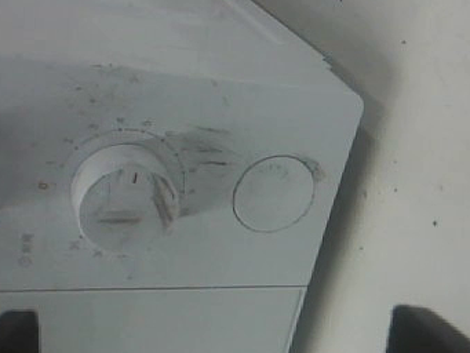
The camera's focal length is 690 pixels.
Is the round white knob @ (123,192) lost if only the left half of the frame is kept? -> no
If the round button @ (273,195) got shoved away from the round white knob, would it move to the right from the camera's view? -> yes
